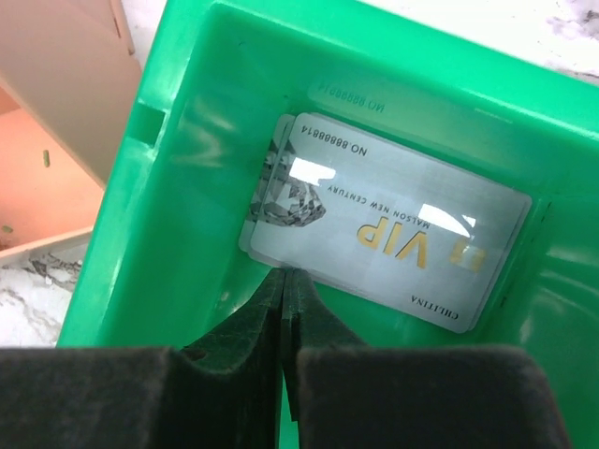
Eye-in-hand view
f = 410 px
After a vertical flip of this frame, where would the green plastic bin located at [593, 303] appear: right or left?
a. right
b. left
a
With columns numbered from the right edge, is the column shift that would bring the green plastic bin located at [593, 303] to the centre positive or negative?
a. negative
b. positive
b
